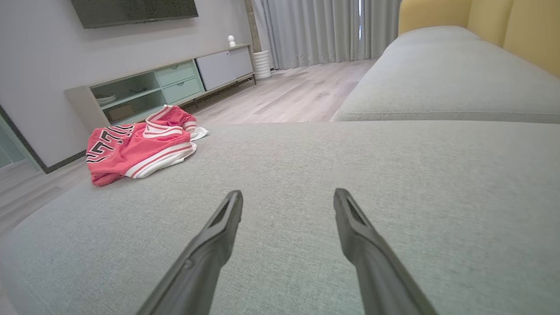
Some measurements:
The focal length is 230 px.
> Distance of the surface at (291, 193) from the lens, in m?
Its depth is about 0.26 m.
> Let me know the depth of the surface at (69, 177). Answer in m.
Roughly 1.54 m.
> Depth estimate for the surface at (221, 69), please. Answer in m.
2.65 m.
